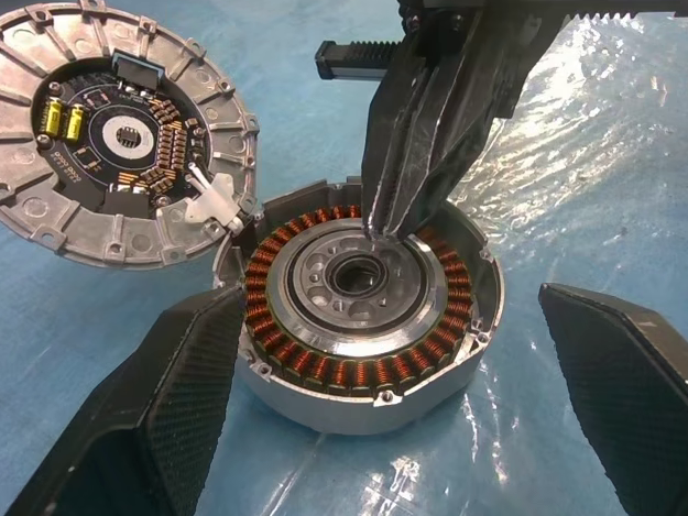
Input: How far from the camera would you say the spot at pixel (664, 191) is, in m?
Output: 0.227 m.
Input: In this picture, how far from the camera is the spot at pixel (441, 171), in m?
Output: 0.110 m.
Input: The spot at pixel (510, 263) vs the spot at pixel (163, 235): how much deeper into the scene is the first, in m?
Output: 0.049 m.
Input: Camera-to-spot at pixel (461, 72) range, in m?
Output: 0.115 m.
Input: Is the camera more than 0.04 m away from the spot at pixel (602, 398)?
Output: Yep.
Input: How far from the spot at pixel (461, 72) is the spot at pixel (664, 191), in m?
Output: 0.178 m.
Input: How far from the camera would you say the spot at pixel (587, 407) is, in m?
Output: 0.082 m.
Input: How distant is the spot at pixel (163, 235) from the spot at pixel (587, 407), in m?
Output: 0.127 m.
